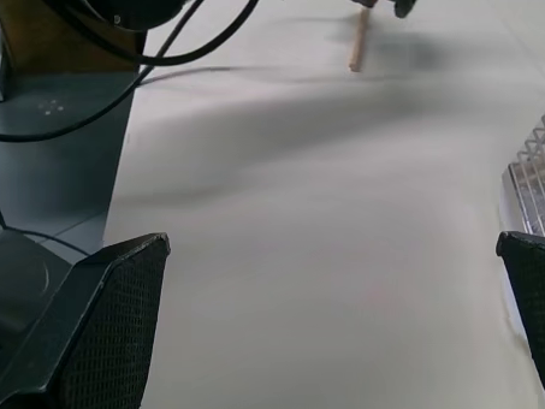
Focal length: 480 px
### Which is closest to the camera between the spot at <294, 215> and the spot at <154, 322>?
spot at <154, 322>

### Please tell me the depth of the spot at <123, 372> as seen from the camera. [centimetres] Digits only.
7.2

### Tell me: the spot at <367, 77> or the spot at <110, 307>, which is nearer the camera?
spot at <110, 307>

